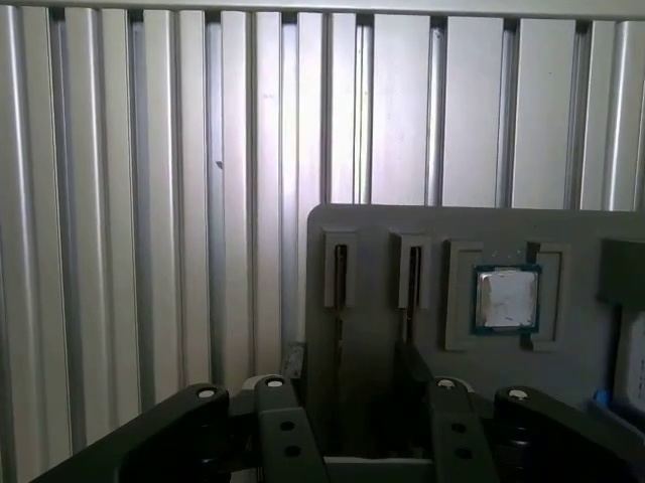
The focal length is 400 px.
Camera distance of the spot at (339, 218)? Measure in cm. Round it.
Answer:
21 cm
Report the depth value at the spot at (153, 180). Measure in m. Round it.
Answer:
0.21 m
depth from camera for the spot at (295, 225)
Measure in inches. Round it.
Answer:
9 in
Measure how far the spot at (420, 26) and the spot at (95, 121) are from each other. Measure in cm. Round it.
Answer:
18 cm
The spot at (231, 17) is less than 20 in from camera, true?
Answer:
Yes
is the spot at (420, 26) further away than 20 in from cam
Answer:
No
